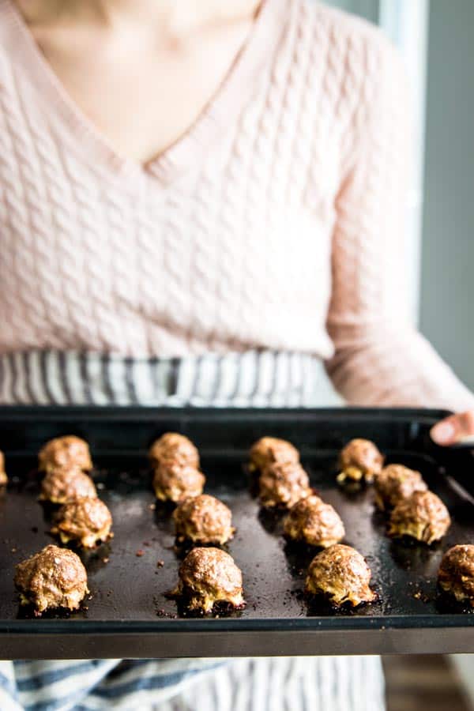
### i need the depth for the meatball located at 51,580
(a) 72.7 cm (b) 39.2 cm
(a) 72.7 cm

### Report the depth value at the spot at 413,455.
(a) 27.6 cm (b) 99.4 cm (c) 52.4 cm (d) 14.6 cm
(b) 99.4 cm

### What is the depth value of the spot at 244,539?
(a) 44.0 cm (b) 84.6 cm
(b) 84.6 cm

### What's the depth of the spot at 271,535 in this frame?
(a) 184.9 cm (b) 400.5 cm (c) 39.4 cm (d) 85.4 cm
(d) 85.4 cm

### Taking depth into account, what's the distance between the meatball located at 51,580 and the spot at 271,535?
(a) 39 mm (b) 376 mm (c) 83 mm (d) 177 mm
(d) 177 mm

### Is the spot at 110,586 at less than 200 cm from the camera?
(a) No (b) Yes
(b) Yes

